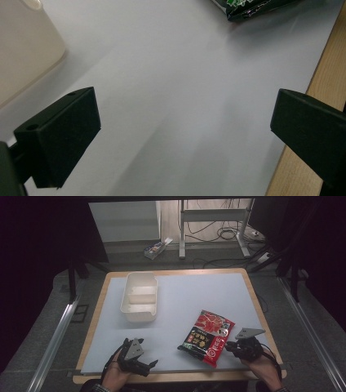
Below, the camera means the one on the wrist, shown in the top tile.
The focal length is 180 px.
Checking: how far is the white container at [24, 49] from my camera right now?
Its depth is about 5.9in.
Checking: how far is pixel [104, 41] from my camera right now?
Its depth is about 7.9in.
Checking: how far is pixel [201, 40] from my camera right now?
Its depth is about 7.4in.
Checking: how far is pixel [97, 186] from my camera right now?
Its depth is about 4.7in.
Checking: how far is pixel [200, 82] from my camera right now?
Its depth is about 6.2in.
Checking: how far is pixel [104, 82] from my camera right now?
Its depth is about 6.6in.
